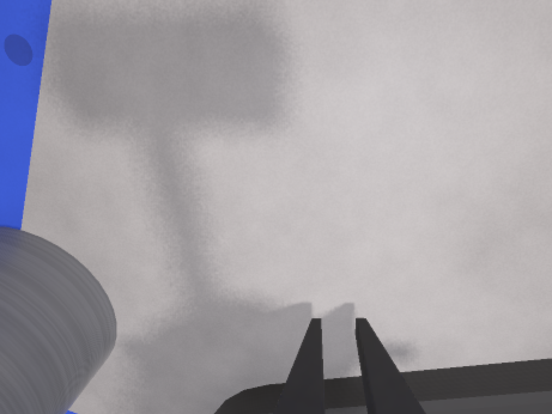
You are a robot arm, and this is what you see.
Does the end effector need a leftward or rightward shift to align with pixel [423, 55]? Use a full sentence. Relative to the gripper, pixel [423, 55] is on the right.
To center the gripper on pixel [108, 75], go left or right? Use a full sentence. To bring the tool in line with pixel [108, 75], nudge it left.
Tell me if pixel [258, 348] is further right than the fingers. (Y/N) N.
How much should the hand move up or down, in its own frame, to line up with pixel [423, 55]? In centimetres, please. Use a full sentence. According to the wrist camera, pixel [423, 55] sits relative to the claw's center line at 10.4 centimetres up.
